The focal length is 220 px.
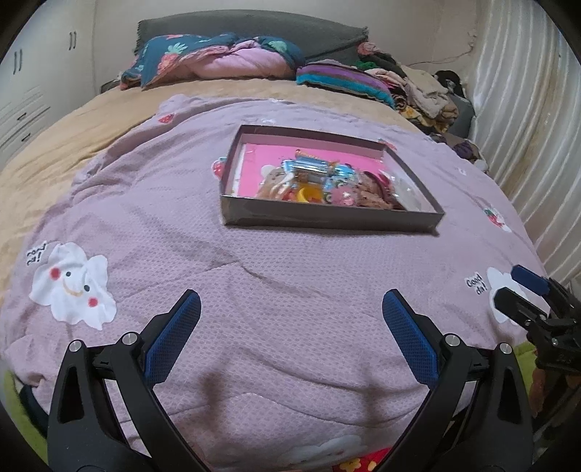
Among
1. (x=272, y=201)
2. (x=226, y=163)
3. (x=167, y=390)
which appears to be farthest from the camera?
(x=226, y=163)

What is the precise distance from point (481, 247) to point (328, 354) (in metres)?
0.34

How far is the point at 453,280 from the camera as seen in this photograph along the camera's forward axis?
229mm

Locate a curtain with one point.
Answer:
[527,127]

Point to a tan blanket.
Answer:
(73, 145)

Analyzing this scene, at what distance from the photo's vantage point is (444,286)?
0.22 m

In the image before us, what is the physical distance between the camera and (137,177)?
11.22 inches

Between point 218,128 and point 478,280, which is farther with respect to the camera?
point 218,128

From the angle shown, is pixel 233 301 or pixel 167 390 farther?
pixel 233 301

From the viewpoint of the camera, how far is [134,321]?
14.9 centimetres

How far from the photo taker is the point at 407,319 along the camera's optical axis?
8.0 centimetres

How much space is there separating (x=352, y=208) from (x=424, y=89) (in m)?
1.88

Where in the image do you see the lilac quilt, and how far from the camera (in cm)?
(254, 276), 20.3 cm

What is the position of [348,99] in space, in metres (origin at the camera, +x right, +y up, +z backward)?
(0.292, 0.657, -0.949)

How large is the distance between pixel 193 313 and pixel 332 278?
0.474 feet

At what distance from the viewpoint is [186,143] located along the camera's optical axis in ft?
1.13

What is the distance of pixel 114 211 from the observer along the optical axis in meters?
0.22

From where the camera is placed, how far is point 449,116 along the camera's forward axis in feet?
4.47

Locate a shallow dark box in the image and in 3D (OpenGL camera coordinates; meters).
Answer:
[327,220], at (0.042, 0.013, -0.249)

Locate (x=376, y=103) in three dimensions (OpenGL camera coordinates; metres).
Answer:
(0.485, 0.725, -1.048)

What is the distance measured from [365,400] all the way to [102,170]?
0.45 metres
